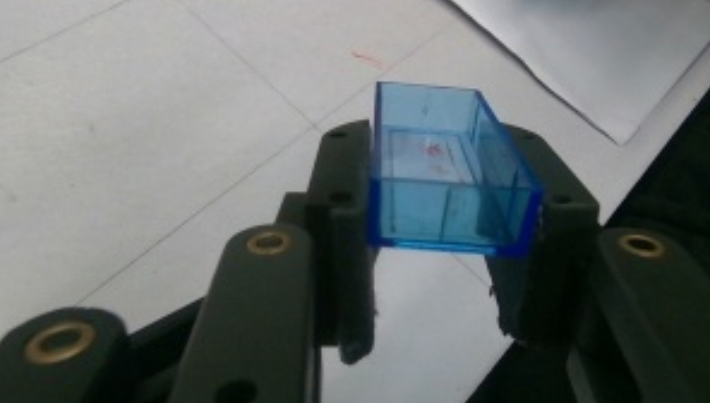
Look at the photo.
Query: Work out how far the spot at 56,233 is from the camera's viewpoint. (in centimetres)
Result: That's 17.3 centimetres.
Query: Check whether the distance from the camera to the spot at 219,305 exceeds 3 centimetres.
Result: yes
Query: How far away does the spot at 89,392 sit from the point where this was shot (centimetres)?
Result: Approximately 5.6 centimetres.
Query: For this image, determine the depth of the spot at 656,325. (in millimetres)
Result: Depth: 60 millimetres.
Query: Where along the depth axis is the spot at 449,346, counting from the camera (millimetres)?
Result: Around 173 millimetres.
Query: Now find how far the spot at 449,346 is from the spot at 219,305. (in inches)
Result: ~4.8 inches
